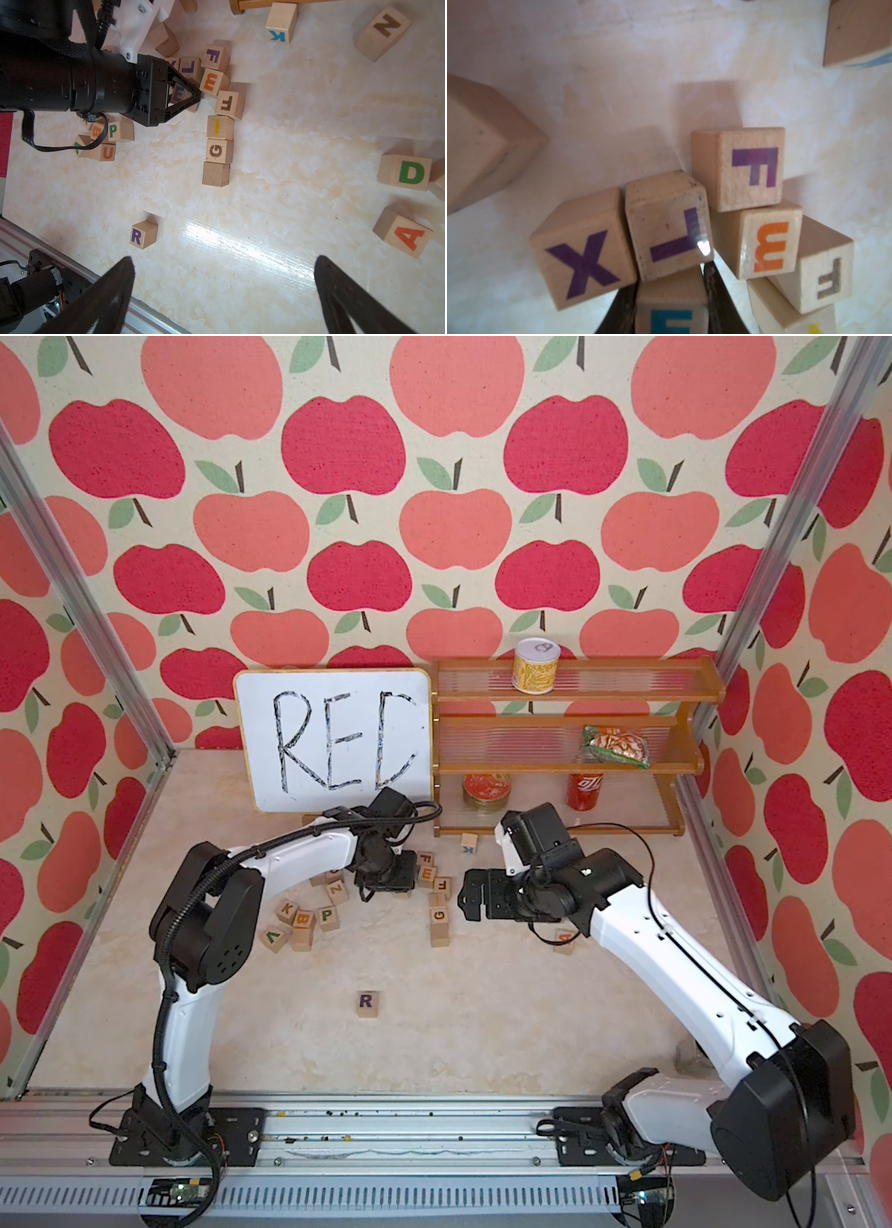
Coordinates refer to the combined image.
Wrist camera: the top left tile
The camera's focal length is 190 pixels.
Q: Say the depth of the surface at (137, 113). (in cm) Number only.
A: 20
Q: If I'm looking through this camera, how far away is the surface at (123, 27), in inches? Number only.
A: 7
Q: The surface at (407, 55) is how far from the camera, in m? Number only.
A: 0.20
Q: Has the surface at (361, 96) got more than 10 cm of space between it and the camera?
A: yes
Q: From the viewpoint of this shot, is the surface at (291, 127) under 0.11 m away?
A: no
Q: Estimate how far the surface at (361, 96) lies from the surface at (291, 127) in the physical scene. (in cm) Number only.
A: 8
